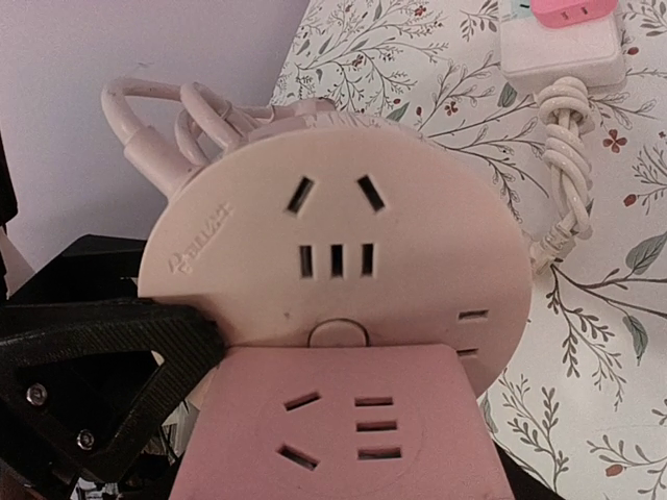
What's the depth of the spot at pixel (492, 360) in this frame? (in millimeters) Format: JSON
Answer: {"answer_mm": 88}
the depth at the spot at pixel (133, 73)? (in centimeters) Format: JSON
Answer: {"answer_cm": 42.6}
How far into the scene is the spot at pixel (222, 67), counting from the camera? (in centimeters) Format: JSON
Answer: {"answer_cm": 49.4}
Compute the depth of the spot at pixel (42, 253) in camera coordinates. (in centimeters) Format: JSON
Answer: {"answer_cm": 44.4}
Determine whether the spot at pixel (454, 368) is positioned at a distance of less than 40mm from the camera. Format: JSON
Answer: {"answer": false}
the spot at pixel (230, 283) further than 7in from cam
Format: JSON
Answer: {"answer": false}
